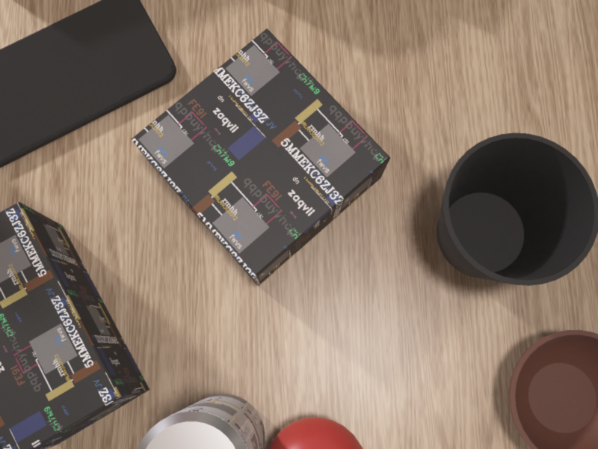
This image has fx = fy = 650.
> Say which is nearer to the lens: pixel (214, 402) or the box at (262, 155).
pixel (214, 402)
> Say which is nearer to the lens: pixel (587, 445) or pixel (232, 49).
pixel (587, 445)
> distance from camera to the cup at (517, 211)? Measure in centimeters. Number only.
43.7
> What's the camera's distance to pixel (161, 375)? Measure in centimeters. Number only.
42.0
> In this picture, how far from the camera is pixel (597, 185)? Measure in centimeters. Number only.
44.6
